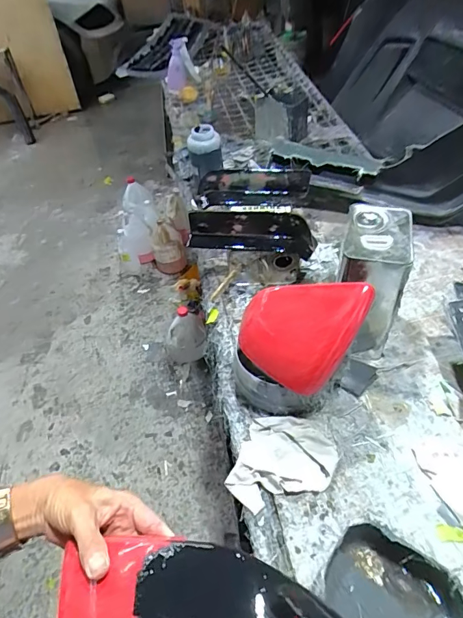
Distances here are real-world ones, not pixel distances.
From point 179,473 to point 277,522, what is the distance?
34.08 inches

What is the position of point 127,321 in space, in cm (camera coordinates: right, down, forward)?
(-46.5, 5.4, 184.3)

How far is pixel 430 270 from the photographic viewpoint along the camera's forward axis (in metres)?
0.924

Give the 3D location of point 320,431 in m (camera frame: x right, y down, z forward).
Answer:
(0.145, 0.199, 0.668)

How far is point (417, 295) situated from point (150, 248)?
4.562 feet

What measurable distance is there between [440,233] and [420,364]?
0.415 meters

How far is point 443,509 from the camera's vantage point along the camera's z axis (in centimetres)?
58.9

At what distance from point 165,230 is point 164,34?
89.5cm

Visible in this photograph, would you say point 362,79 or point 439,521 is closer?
point 439,521

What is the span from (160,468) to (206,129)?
3.559 feet

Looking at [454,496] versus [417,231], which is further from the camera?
[417,231]

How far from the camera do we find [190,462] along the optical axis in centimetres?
140.3

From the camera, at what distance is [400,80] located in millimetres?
1963

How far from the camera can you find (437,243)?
3.226 ft

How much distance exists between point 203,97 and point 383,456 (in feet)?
4.616

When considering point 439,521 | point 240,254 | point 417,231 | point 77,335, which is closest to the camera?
point 439,521

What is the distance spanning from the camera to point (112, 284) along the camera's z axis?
2.007 m

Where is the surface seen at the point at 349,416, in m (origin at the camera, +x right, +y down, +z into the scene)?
(0.202, 0.185, 0.705)

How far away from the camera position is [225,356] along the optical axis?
0.805m

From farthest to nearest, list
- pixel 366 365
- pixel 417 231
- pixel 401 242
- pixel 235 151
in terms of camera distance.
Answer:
pixel 235 151 > pixel 417 231 > pixel 366 365 > pixel 401 242

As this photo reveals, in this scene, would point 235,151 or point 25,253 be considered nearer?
point 235,151

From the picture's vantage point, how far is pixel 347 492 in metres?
0.616

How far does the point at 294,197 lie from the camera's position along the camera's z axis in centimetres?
97.1
